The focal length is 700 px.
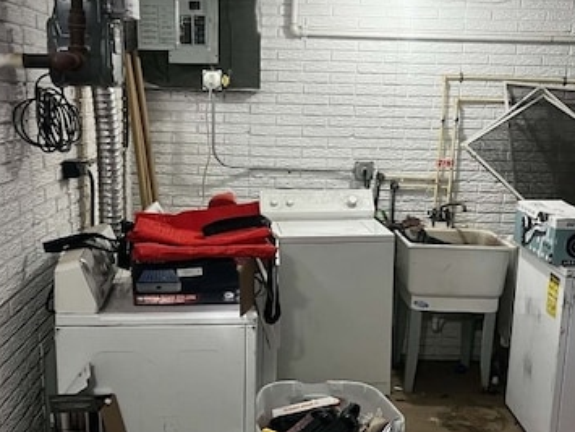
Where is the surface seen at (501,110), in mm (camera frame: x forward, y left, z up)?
(4323, -1297, 632)

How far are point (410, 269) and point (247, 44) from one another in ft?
5.28

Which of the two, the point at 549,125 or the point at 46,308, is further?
the point at 549,125

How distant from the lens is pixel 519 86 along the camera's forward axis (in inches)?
167

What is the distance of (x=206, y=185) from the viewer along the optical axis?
4318 millimetres

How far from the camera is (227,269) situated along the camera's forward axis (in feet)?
7.80

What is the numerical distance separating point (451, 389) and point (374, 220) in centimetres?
110

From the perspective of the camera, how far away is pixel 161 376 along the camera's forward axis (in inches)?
90.4

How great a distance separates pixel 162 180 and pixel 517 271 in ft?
6.99

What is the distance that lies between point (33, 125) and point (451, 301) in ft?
7.79

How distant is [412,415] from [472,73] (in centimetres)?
205

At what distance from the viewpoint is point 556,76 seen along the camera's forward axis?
4.27 metres

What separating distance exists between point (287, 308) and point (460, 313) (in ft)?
3.61

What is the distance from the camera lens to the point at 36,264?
8.60 ft

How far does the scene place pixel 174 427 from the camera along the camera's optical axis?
2.31 metres

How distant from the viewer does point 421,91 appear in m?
4.29

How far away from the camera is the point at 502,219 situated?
442cm

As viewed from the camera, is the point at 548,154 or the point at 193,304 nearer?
the point at 193,304

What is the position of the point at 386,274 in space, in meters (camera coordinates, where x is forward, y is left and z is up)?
(3.59, -0.51, -0.30)

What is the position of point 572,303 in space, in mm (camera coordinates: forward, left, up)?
(3008, -1232, -379)

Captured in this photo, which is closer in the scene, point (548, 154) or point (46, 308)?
point (46, 308)
